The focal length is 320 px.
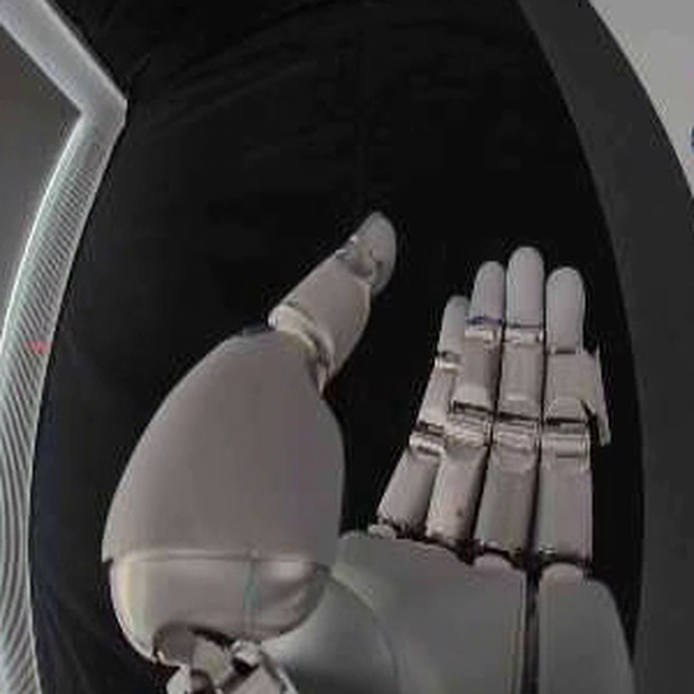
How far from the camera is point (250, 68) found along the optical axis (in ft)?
3.26

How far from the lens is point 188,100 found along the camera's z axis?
111.9 cm

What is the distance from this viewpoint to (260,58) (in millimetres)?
986

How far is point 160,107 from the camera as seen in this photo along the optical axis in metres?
1.22

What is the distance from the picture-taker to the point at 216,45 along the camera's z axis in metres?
1.15

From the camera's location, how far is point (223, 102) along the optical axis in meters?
1.00

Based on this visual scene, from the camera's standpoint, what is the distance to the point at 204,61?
1.18 meters
